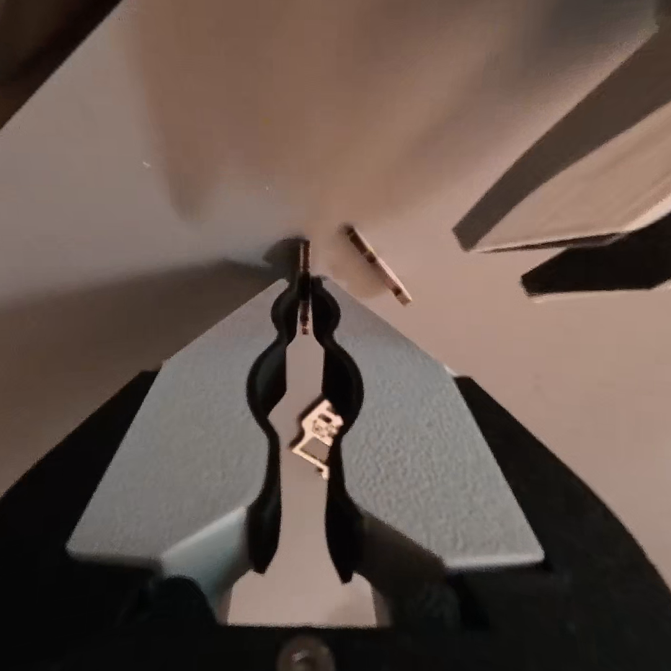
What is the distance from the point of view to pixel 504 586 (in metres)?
0.063

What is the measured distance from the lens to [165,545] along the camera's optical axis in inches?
2.54

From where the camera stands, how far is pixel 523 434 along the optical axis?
0.277ft

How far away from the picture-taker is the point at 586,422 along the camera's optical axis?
214mm

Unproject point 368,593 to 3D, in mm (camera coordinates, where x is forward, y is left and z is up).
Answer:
(256, -16, -130)

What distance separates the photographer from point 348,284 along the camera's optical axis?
0.164m

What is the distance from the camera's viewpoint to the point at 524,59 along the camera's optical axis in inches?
5.37

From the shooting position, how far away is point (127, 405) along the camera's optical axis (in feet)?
0.282

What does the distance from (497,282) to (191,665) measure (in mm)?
149

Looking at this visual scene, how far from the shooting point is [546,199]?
0.249 feet

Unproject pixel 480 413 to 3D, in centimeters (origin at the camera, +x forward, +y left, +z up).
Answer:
(8.8, -2.5, -1.3)

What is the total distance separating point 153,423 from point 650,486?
24.3cm
